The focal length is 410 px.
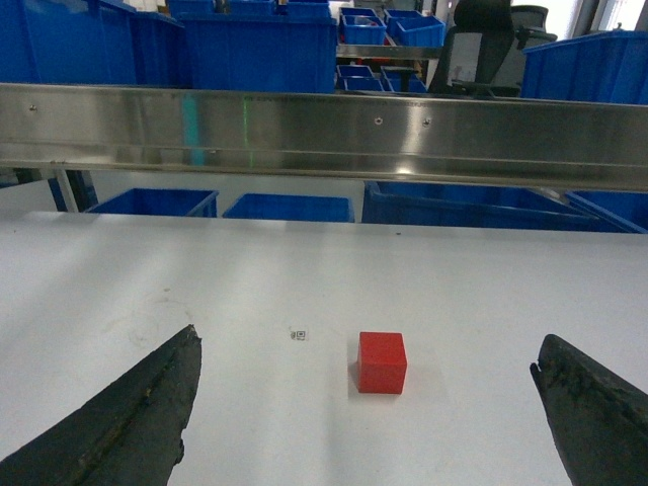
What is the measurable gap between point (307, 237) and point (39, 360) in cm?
32.0

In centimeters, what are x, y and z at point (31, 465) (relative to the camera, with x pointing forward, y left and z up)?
(6.0, 4.5, -3.2)

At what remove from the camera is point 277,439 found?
0.966 feet

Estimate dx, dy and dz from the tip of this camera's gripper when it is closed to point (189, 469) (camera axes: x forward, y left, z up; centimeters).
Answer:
(17.3, 10.6, -12.5)

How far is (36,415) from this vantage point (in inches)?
12.06

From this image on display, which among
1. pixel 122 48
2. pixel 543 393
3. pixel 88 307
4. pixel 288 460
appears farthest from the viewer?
pixel 122 48

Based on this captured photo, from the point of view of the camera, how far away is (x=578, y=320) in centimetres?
42.3

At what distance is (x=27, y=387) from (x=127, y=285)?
0.142 meters

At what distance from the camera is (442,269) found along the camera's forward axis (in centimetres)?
49.3

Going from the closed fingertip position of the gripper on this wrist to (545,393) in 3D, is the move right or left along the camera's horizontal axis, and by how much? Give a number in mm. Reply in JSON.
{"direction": "right", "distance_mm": 40}

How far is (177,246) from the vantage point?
522 mm

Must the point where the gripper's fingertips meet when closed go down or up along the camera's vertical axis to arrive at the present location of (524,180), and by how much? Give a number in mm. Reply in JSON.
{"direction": "up", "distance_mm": 114}

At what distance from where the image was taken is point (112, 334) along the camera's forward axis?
1.250 ft

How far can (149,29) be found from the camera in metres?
0.890

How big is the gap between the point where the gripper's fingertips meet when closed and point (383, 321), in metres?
0.314

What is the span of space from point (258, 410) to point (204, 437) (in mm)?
43

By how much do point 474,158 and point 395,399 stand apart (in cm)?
31.6

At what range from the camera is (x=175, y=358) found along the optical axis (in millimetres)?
83

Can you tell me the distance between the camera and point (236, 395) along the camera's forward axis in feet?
1.071

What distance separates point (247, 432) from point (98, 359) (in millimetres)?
159

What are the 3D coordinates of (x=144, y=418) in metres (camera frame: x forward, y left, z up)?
(0.072, 0.033, -0.030)

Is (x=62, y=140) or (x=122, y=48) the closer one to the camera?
(x=62, y=140)

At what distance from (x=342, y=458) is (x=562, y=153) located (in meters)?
0.438

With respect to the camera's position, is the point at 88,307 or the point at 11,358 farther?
the point at 88,307

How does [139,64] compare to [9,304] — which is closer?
[9,304]

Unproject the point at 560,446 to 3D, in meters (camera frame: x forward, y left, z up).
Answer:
(0.088, -0.050, -0.043)

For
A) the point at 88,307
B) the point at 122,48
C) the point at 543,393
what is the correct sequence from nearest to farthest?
1. the point at 543,393
2. the point at 88,307
3. the point at 122,48
